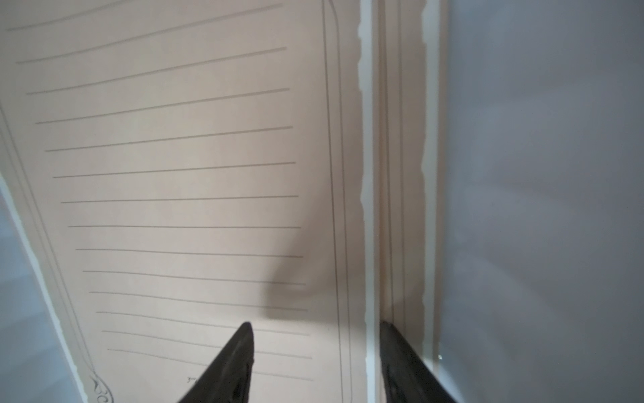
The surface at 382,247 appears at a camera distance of 3 in.
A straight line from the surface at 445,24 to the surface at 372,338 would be 4 in long.
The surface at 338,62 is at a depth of 3 in.
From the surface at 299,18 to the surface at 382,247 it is 3 in.
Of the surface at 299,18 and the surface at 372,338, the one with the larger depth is the surface at 372,338.
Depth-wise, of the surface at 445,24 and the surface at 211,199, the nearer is the surface at 445,24.
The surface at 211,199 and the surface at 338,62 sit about 3 in from each other.
